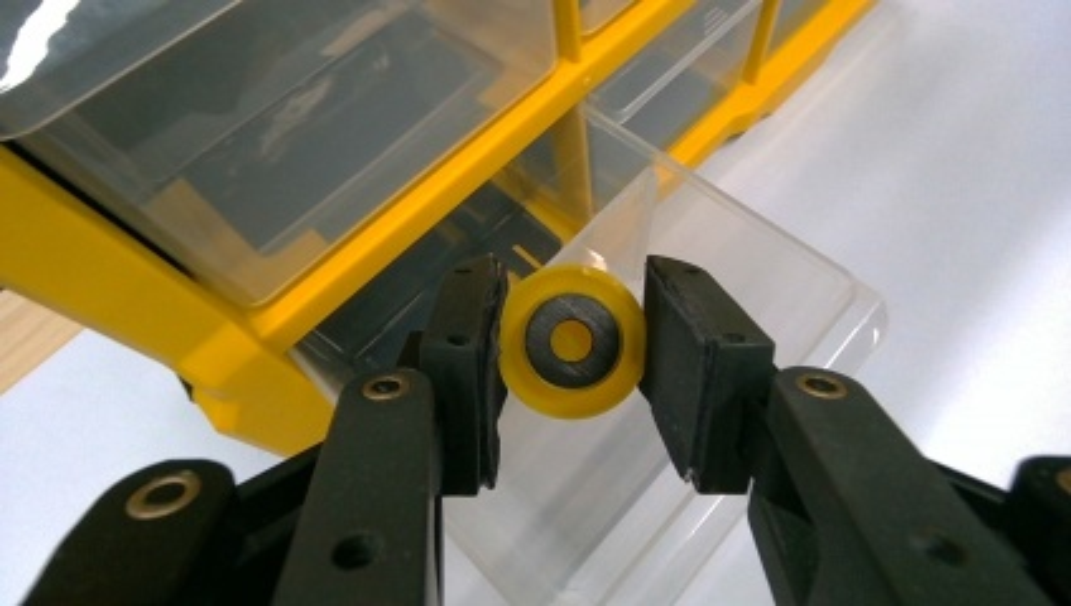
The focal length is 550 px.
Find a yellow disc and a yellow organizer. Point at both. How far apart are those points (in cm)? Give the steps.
Yellow disc: at (567, 402), depth ≈ 9.2 cm
Yellow organizer: at (92, 268), depth ≈ 9.7 cm
Gap in the image plane ≈ 8.7 cm
Depth gap = 9.7 − 9.2 = 0.5 cm
Straight-line distance = √(gap in the image plane² + depth gap²) = √(8.7² + 0.5²) = 8.7 cm
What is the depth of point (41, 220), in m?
0.087
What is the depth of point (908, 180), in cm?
27.0
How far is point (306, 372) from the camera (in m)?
0.149
